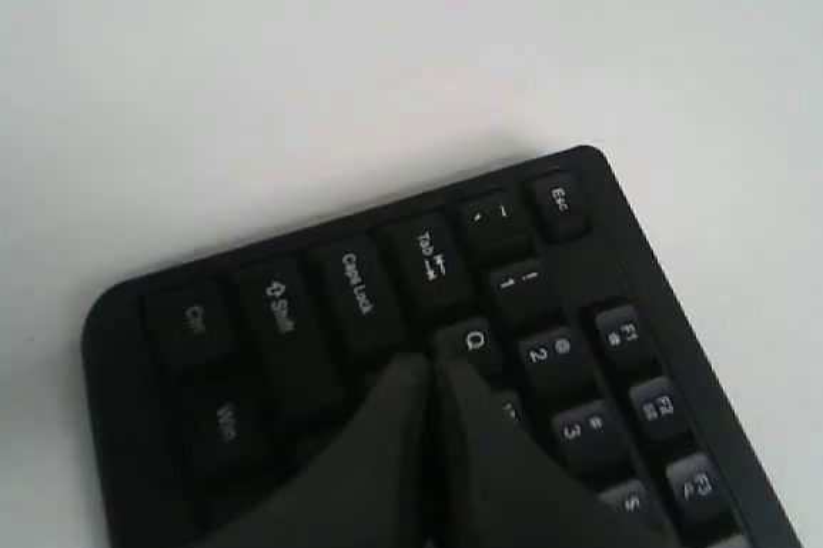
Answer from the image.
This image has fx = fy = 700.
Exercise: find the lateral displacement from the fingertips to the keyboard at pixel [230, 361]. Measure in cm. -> left 4.4 centimeters
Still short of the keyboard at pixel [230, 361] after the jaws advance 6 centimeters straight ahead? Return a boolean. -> false
